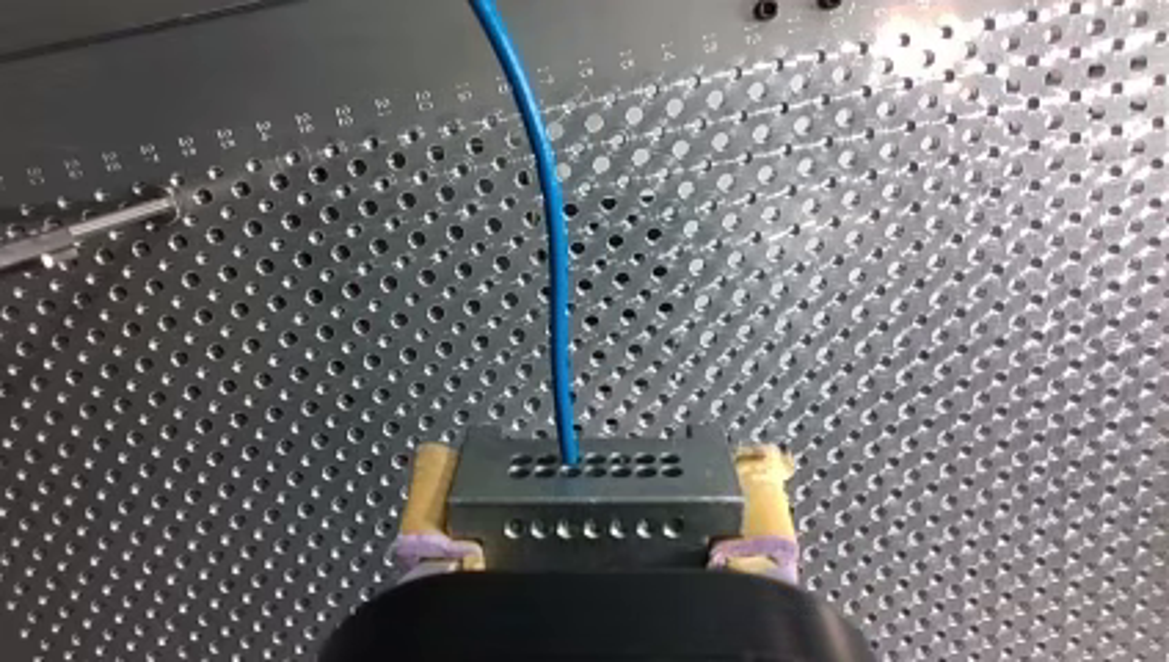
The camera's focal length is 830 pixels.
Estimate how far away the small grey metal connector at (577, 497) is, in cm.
11.1
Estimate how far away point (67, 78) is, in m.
0.401
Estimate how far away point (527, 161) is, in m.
0.413
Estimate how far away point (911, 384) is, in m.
0.450
